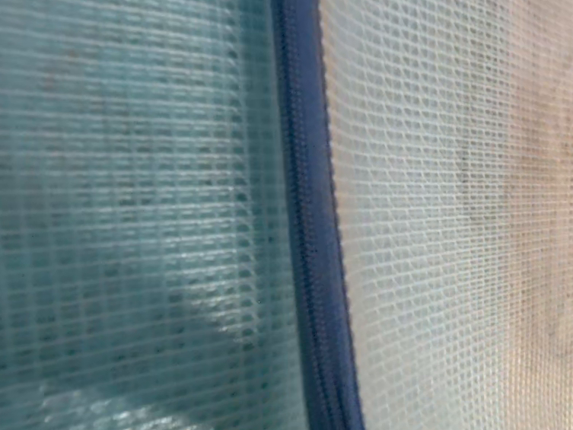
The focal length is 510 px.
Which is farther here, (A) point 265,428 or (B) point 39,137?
(A) point 265,428

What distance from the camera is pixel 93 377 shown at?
0.294 feet

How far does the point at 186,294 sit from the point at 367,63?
0.059m

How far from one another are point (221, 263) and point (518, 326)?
10.3cm

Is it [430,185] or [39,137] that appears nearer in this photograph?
[39,137]

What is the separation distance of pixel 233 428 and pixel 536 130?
4.73 inches

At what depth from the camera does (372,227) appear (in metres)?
0.116

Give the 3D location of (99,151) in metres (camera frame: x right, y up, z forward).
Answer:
(-0.029, 0.009, 0.088)

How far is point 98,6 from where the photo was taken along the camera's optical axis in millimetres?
86

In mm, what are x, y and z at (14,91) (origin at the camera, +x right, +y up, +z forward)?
(-38, 16, 82)

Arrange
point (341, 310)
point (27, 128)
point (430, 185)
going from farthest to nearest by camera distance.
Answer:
1. point (430, 185)
2. point (341, 310)
3. point (27, 128)

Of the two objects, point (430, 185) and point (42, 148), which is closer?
point (42, 148)

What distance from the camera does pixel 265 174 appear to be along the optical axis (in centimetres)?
10.2

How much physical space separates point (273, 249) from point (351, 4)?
51mm

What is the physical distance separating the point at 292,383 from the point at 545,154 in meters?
0.107

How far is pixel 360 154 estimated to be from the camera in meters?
0.113

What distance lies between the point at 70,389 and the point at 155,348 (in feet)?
0.045

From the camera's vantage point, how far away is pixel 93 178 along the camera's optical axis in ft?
0.287

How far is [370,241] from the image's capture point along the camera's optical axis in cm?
11.6

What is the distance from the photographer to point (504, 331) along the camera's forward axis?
0.485ft

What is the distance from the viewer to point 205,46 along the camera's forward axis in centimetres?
9.4

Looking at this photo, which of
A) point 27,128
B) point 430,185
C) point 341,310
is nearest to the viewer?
point 27,128

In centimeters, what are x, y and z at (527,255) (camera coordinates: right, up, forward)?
(7.7, -1.2, 15.2)
